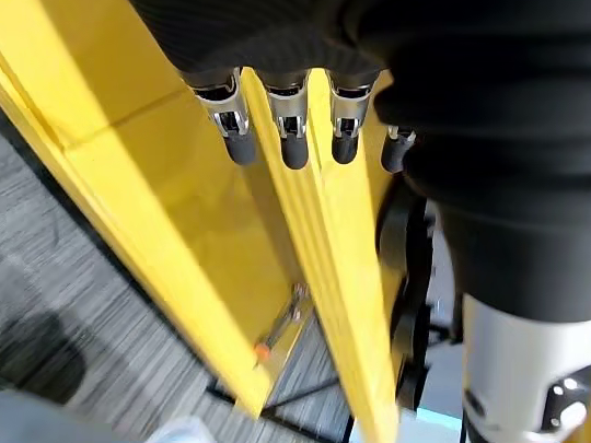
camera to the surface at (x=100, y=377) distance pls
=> Around 78.1 cm
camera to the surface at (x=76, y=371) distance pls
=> Around 73.9 cm
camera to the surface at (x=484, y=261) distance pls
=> Around 6.0 cm
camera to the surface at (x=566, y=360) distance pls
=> Around 5.9 cm
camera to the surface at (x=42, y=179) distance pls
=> Around 67.2 cm
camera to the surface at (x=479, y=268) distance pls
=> Around 6.1 cm
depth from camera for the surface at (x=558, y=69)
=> Around 4.4 cm
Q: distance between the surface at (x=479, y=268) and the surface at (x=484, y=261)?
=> Around 0.2 cm
